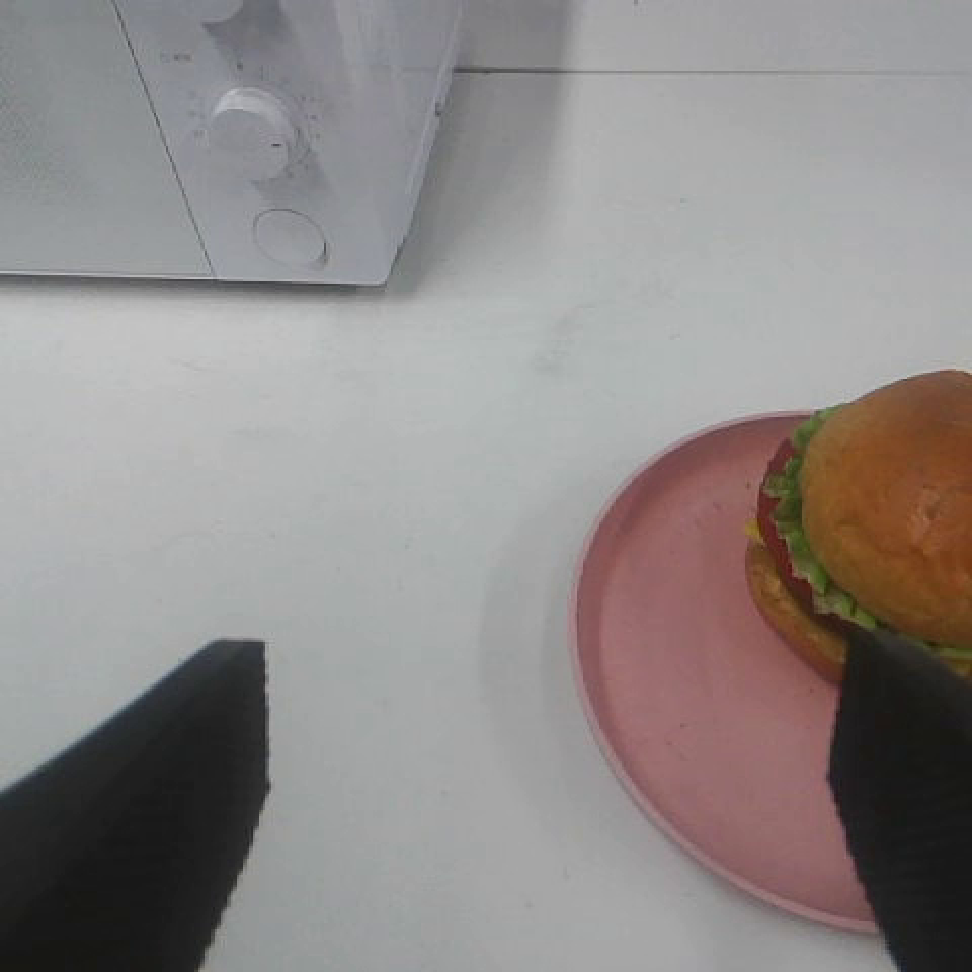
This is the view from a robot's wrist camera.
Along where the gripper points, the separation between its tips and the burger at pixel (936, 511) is 17.9 centimetres.
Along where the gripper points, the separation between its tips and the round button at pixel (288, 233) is 40.9 centimetres.
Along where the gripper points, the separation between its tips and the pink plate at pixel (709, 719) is 21.4 centimetres.
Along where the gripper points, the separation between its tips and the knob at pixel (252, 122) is 36.2 centimetres.
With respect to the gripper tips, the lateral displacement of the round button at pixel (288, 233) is 12.2 centimetres left.
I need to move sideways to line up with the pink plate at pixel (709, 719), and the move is 6.4 centimetres right.
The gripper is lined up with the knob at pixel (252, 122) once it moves 12.2 centimetres left and 4.6 centimetres up.
